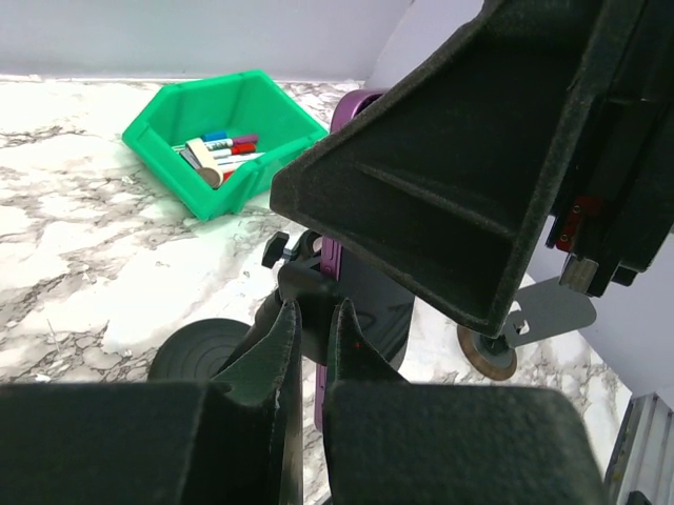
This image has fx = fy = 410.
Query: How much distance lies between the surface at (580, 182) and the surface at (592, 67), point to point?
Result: 5.0 centimeters
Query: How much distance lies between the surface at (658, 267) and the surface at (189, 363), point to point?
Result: 64.5 centimeters
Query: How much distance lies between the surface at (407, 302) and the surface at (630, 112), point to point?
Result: 13.4 centimeters
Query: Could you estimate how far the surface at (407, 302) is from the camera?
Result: 20.7 centimeters
